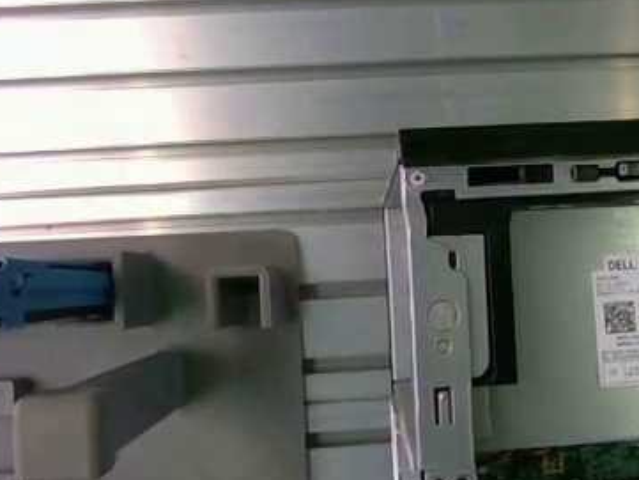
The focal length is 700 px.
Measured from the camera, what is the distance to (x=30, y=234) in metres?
0.391

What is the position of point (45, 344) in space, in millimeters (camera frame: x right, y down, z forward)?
(-141, 54, 380)

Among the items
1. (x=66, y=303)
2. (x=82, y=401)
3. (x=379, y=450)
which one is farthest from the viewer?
(x=379, y=450)

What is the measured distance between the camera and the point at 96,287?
0.331 metres

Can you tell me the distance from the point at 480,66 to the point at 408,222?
20.3cm

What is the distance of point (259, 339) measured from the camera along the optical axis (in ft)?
1.232

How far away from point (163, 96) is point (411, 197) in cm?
22.0

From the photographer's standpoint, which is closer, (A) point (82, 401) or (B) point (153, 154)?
(A) point (82, 401)

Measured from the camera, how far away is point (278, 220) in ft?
1.257

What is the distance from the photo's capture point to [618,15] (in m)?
0.376

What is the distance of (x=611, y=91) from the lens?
0.374 meters

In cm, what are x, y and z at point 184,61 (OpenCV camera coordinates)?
(-7.2, -9.7, 39.0)

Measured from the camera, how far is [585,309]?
0.216 metres

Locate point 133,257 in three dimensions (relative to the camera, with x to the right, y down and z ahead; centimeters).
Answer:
(-9.0, 0.9, 35.6)

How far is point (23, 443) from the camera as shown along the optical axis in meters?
0.239

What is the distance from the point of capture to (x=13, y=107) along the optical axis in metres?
0.395

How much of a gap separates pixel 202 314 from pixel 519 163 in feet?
0.710

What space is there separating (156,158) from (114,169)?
0.023m

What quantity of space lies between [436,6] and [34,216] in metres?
0.245

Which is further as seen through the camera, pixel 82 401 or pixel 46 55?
pixel 46 55

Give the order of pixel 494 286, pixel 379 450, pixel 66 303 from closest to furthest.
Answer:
pixel 494 286, pixel 66 303, pixel 379 450

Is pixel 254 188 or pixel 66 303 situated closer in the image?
pixel 66 303

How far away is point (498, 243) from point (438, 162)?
31 mm
